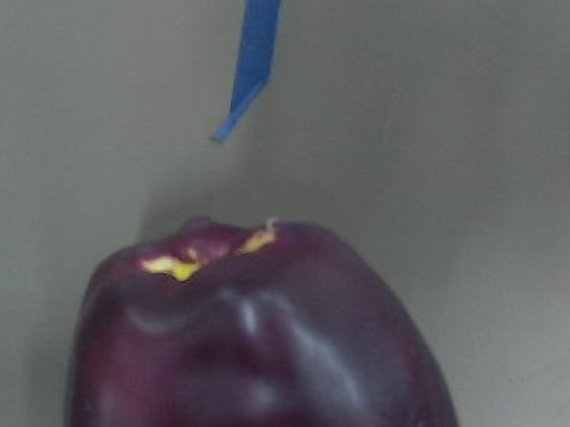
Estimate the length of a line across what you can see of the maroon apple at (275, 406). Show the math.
Physical size ≈ 8.9 cm
Endpoints: (68, 406), (452, 406)
Size in the image = 452 - 68 = 384 px
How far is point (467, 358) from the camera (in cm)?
22.1
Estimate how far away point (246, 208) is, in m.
0.198
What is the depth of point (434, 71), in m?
0.207
